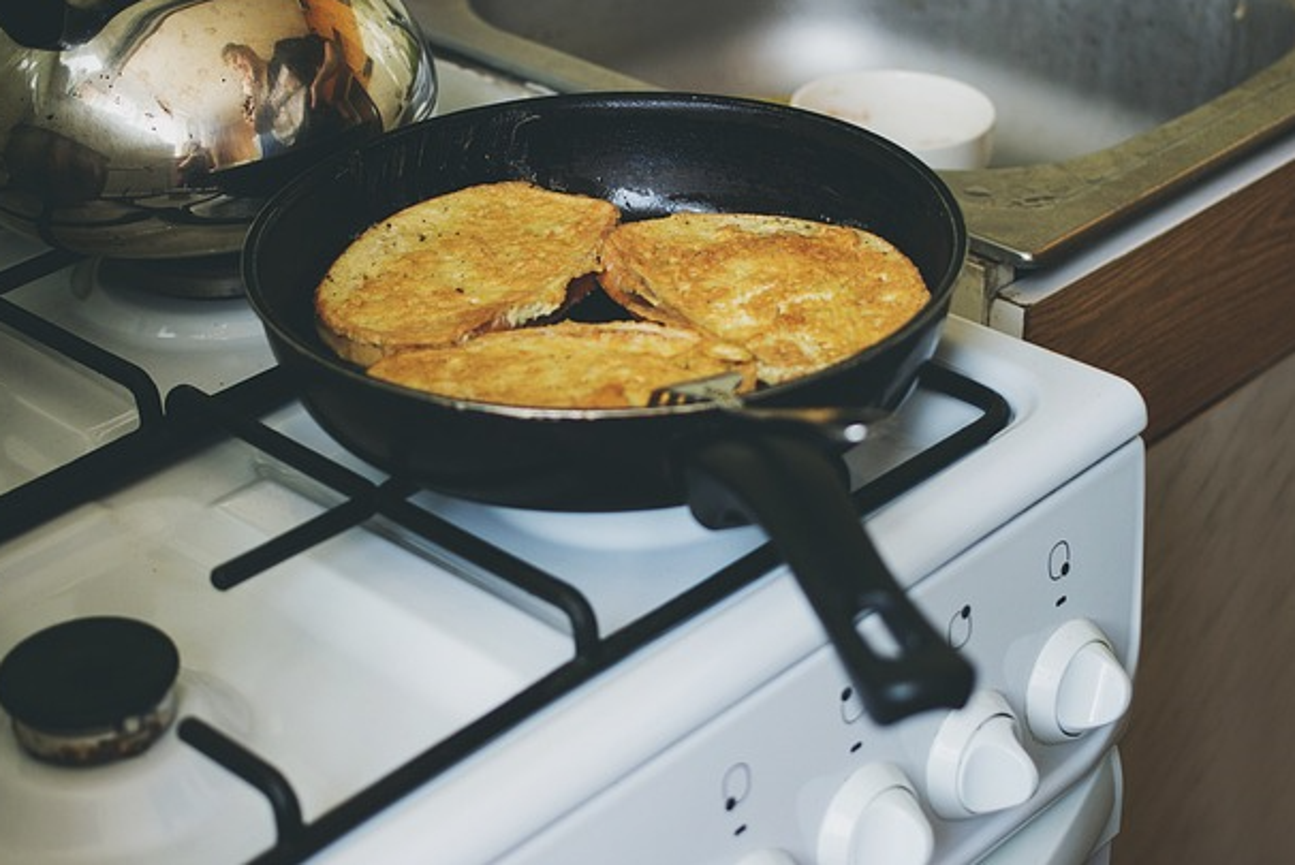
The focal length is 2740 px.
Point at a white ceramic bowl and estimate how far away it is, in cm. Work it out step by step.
Pixel: (911, 112)
Endpoints: (806, 84), (992, 135)
Size in the image = √((992 - 806)² + (135 - 84)²) = 193 px
True size ≈ 10.8 cm
Distance = focal length · true size / size in the image = 2740 · 10.8 / 193 = 153.3 cm
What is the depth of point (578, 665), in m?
0.86
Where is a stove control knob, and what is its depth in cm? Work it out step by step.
Pixel: (1075, 684)
Endpoints: (1054, 742), (1097, 626)
Size in the image = √((1097 - 1054)² + (742 - 626)²) = 124 px
True size ≈ 4.4 cm
Distance = focal length · true size / size in the image = 2740 · 4.4 / 124 = 97.2 cm
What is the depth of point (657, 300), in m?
1.03
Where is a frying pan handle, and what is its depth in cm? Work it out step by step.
Pixel: (830, 567)
Endpoints: (725, 436), (945, 708)
Size in the image = √((945 - 725)² + (708 - 436)²) = 350 px
True size ≈ 10.2 cm
Distance = focal length · true size / size in the image = 2740 · 10.2 / 350 = 79.9 cm
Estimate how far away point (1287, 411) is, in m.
1.36
